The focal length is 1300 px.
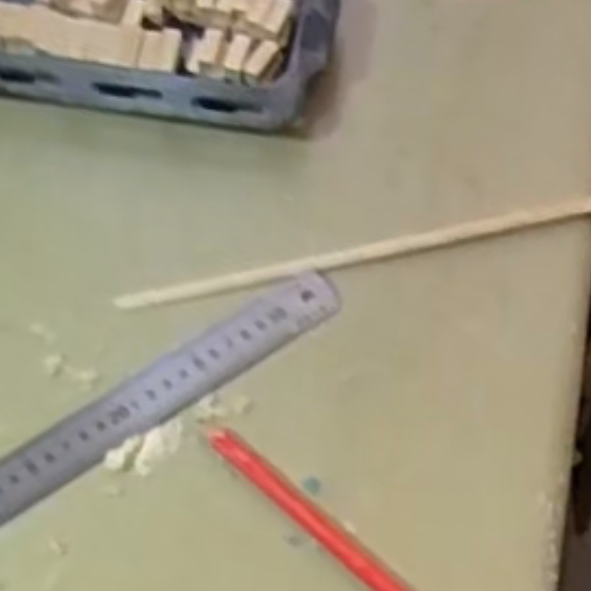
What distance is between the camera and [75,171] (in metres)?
0.73

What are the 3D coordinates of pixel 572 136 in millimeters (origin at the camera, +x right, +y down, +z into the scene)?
(165, -94, 768)

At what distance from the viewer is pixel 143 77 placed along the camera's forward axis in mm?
749

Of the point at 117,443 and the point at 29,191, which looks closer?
the point at 117,443

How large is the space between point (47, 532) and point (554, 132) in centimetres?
37.7

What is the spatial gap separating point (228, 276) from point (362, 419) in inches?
4.25

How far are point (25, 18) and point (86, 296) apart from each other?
18.8 centimetres

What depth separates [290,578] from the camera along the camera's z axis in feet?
2.01

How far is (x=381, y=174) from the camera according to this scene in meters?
0.75

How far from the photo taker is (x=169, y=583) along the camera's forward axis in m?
0.61

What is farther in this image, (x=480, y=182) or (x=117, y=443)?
(x=480, y=182)

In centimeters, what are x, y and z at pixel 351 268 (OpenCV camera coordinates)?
(3.1, -1.5, 70.7)

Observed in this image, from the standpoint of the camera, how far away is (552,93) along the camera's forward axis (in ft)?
2.60

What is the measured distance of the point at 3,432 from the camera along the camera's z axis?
65.7 cm

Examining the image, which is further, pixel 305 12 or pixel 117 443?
pixel 305 12

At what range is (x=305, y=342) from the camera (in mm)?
687

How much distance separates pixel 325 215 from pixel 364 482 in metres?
0.16

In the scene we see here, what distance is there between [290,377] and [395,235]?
10.5cm

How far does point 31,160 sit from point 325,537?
27.7cm

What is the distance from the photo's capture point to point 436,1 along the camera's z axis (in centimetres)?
82.0

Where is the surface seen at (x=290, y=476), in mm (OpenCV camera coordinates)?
(-3, 90, 645)
